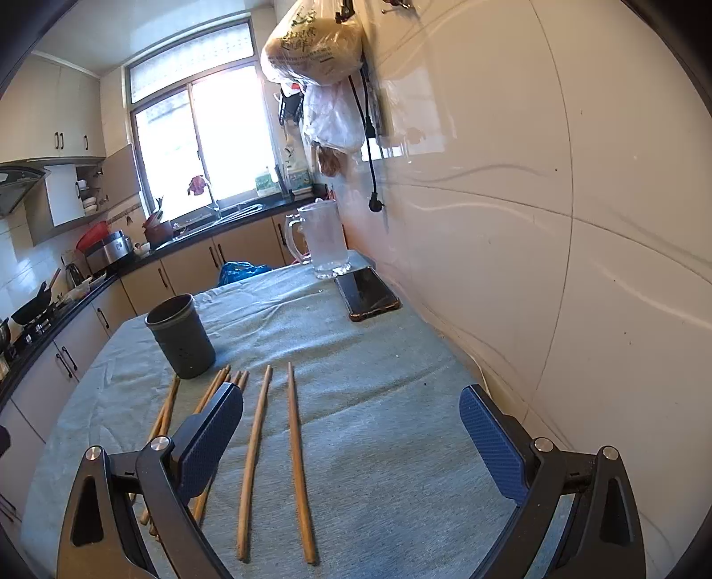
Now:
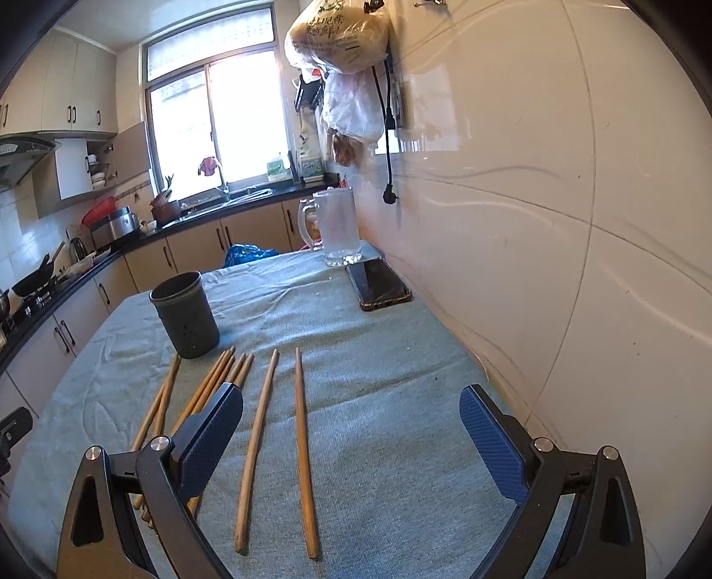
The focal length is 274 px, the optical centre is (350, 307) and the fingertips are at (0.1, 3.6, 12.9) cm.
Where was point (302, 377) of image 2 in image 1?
[295, 389]
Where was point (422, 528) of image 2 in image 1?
[415, 531]
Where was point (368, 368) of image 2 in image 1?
[358, 377]
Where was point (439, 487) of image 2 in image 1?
[430, 490]
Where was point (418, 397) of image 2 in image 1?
[407, 403]
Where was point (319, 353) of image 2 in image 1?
[311, 366]
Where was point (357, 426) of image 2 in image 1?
[348, 435]
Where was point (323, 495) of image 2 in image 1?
[318, 503]
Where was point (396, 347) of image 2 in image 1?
[385, 355]
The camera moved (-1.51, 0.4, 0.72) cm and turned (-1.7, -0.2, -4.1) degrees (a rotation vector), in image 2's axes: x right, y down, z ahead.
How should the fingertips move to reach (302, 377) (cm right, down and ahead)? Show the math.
In image 1: (295, 389)
Lens distortion: too large to triangulate
Depth ≈ 29.2 cm
Right of the camera ≈ -5.3 cm
Down from the camera ≈ 7.7 cm
From the fingertips = (right, down, depth) - fingertips = (-5.3, 7.7, 29.2) - (0.1, 3.6, 12.9) = (-5.4, 4.1, 16.3) cm
Between the fingers? no
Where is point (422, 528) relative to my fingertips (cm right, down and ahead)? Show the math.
In image 1: (415, 531)
Lens distortion: too large to triangulate
Depth ≈ 13.8 cm
Right of the camera ≈ 4.9 cm
Down from the camera ≈ 15.2 cm
From the fingertips = (right, down, depth) - fingertips = (4.9, 15.2, 13.8) - (0.1, 3.6, 12.9) = (4.8, 11.6, 0.9) cm
Between the fingers? no
